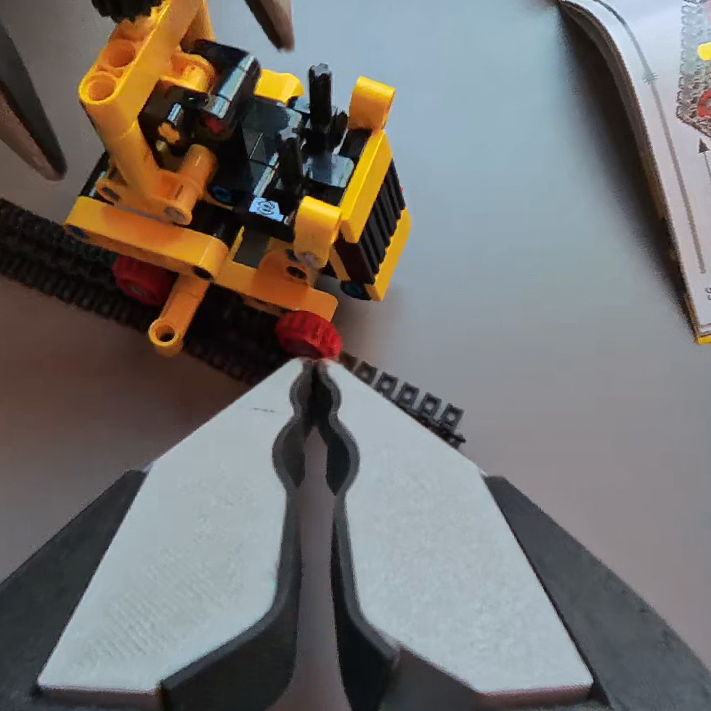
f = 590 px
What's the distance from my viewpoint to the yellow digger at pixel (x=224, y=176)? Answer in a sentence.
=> The camera sees the yellow digger at pixel (x=224, y=176) at a depth of 12.6 centimetres.
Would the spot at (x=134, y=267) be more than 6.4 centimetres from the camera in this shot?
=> Yep.
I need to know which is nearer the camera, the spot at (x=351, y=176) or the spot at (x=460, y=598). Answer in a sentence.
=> Looking at the spot at (x=351, y=176) and the spot at (x=460, y=598), the camera sits closer to the spot at (x=460, y=598).
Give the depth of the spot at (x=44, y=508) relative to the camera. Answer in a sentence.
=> The range from the camera to the spot at (x=44, y=508) is 15.1 centimetres.
